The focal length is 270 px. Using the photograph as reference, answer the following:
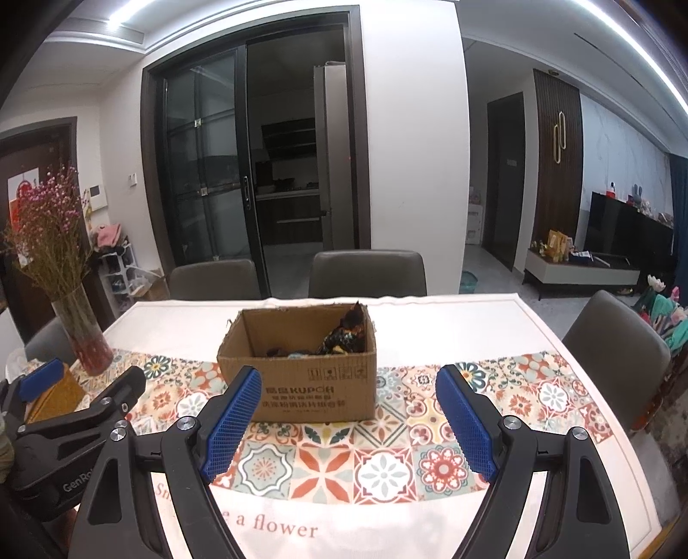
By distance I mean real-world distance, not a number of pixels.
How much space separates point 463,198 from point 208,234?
67.92 inches

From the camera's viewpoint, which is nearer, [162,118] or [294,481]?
[294,481]

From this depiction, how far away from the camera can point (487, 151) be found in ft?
9.387

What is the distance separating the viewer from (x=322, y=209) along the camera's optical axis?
172.8 centimetres

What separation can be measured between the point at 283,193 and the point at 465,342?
127.82 inches

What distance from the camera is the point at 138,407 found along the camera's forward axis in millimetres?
408

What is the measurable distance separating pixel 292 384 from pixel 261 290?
1.588m

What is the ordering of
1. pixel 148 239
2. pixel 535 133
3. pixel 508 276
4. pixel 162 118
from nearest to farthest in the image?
pixel 162 118
pixel 148 239
pixel 535 133
pixel 508 276

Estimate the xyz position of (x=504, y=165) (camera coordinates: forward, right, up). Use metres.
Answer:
(2.633, 1.982, 1.658)

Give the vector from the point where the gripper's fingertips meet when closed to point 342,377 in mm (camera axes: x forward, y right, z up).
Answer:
(232, -9, -77)

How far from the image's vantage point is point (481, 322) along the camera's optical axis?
65.4 cm

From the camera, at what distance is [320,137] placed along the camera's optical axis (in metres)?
1.494

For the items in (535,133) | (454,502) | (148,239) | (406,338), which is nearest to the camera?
(454,502)

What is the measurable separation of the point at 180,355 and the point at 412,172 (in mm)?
1397

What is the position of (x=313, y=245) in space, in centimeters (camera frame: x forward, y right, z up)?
(363.7, -47.9, 70.3)

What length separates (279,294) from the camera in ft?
7.957

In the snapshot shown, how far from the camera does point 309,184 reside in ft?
11.424

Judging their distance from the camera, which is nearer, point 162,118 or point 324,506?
point 324,506

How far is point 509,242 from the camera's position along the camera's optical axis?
2.750m

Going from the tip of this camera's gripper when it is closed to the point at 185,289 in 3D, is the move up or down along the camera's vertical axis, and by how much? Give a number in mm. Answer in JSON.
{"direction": "up", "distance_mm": 61}

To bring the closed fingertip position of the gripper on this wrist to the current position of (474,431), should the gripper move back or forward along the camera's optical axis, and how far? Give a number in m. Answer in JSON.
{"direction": "back", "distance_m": 0.046}

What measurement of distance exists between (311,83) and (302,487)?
381.8cm

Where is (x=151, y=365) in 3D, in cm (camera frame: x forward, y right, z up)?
(53.4, -51.1, -18.1)

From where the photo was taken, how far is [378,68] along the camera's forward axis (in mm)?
1049

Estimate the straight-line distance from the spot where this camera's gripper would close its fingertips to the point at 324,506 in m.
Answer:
0.300

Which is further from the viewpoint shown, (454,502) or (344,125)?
(344,125)

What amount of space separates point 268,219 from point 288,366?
138.24 inches
